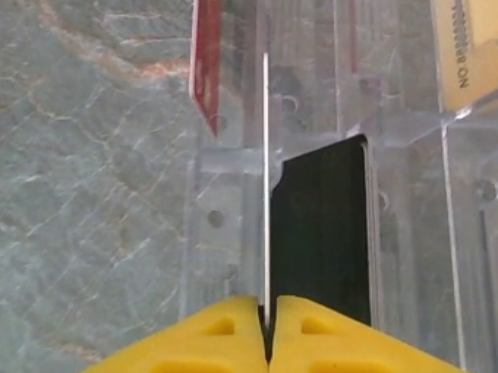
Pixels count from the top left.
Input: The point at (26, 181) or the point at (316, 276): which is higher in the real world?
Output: the point at (316, 276)
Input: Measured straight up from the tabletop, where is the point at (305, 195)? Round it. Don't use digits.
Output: five centimetres
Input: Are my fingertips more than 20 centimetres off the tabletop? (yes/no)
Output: no
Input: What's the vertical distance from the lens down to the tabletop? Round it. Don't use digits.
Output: twenty-two centimetres
